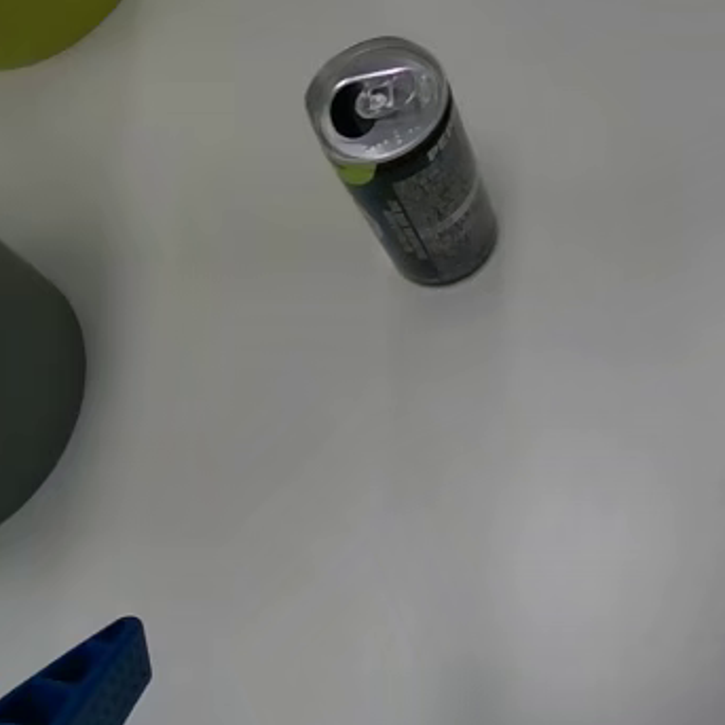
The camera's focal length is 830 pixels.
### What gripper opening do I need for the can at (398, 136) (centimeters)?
My estimate is 4.7 cm.

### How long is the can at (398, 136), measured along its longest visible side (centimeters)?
Approximately 10.9 cm.

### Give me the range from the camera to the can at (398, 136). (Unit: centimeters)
I'd estimate 28.8 cm.

